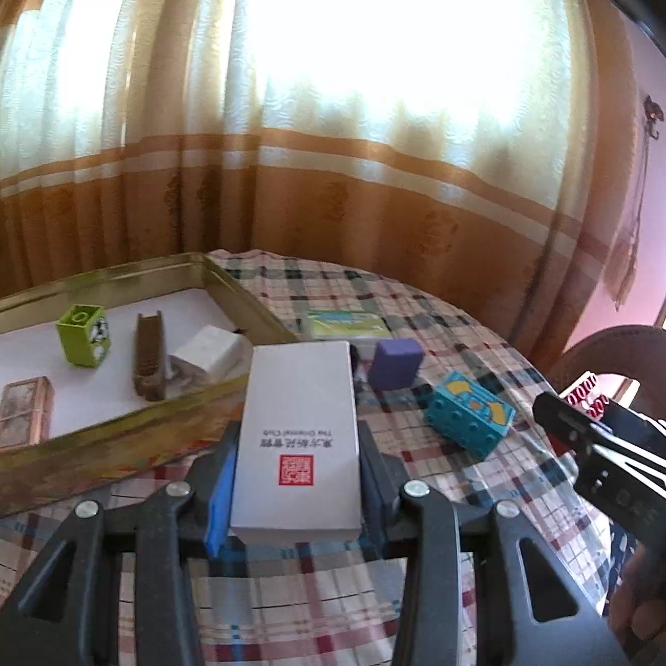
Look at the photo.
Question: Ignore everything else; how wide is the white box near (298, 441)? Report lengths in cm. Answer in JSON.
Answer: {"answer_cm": 4.0}

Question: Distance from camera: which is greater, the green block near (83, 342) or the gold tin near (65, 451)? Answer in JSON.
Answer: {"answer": "green block"}

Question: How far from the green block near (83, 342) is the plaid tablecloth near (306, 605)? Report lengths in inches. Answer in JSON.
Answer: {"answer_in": 9.0}

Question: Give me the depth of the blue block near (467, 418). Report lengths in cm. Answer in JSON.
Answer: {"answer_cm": 19.7}

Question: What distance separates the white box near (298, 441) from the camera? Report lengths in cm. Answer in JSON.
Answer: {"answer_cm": 10.0}

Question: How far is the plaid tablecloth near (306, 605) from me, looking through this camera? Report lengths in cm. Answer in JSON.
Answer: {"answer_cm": 11.8}

